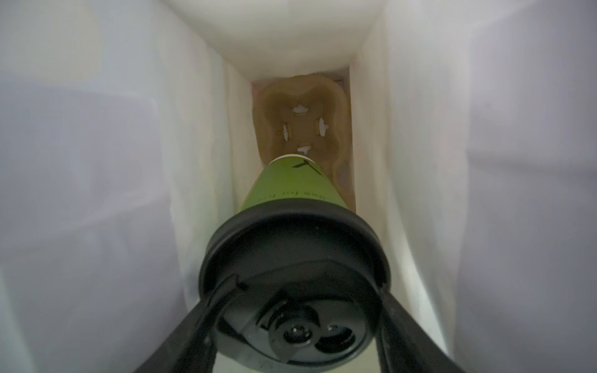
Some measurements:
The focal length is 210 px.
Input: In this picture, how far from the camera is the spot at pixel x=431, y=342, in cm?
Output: 6.2 cm
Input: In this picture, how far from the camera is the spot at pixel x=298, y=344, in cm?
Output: 6.5 cm
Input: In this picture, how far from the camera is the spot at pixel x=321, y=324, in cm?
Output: 7.2 cm
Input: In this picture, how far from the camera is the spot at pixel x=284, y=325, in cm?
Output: 6.7 cm
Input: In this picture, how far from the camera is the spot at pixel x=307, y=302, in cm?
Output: 6.8 cm
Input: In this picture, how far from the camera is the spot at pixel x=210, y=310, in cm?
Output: 7.0 cm
